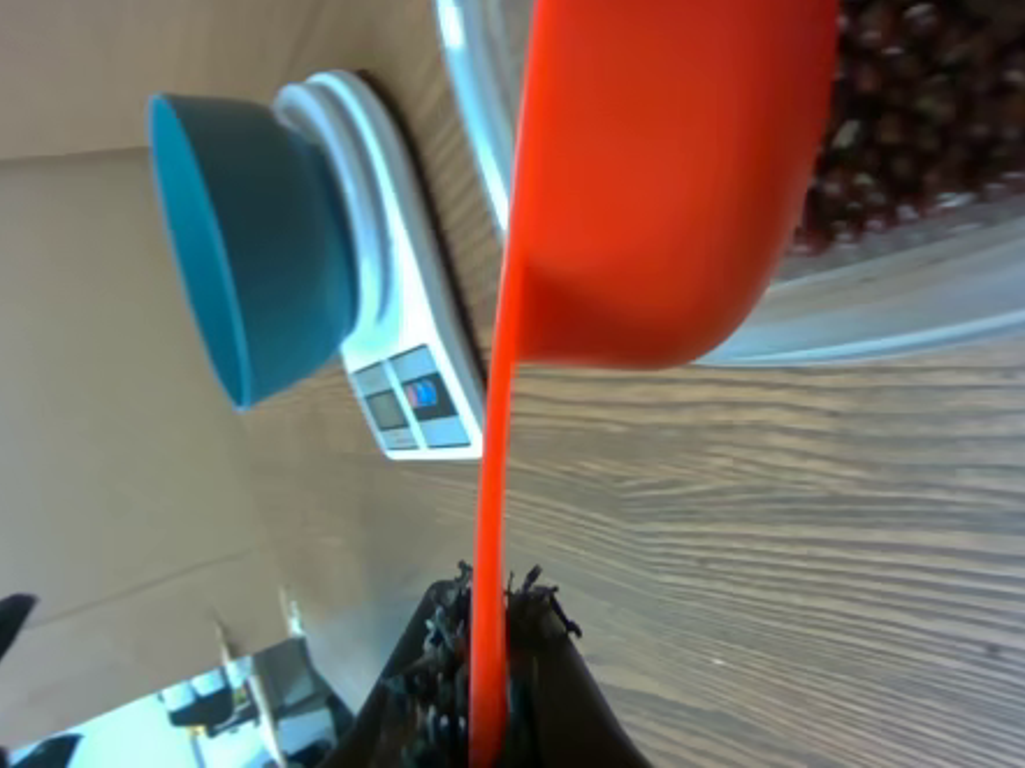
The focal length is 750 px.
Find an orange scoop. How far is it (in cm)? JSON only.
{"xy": [615, 154], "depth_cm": 8.5}
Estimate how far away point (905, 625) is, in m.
0.196
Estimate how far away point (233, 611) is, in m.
1.122
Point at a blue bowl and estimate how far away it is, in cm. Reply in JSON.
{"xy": [249, 198], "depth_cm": 32.9}
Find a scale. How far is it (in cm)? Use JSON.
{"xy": [409, 358], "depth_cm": 39.6}
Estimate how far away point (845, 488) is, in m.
0.202
